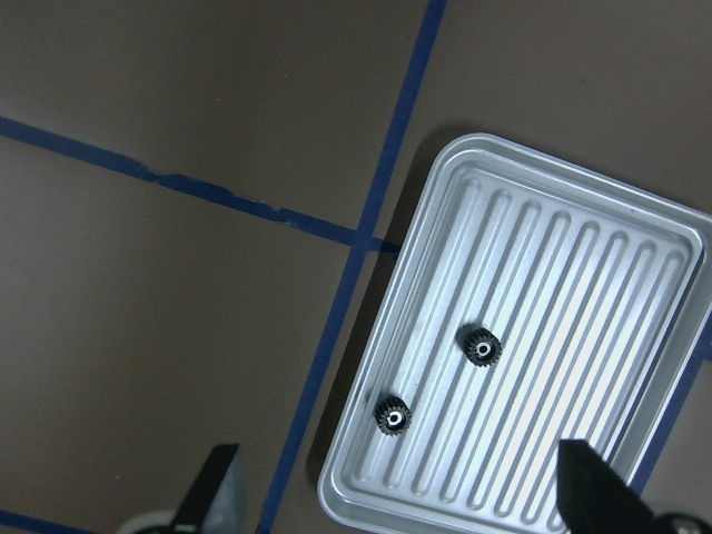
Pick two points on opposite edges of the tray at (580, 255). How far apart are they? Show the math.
Actual size ≈ 20.3 cm
Edges: (377, 314), (661, 419)
Size in the image = √((661 - 377)² + (419 - 314)²) = 303 px
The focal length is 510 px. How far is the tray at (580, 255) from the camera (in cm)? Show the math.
Depth = focal length × actual size / size in the image = 510 × 20.3 / 303 = 34.2 cm
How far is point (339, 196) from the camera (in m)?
0.304
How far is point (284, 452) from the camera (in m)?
0.332
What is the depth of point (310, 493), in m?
0.339
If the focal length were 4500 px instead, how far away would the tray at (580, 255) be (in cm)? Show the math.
Depth = focal length × actual size / size in the image = 4500 × 20.3 / 303 = 301.5 cm
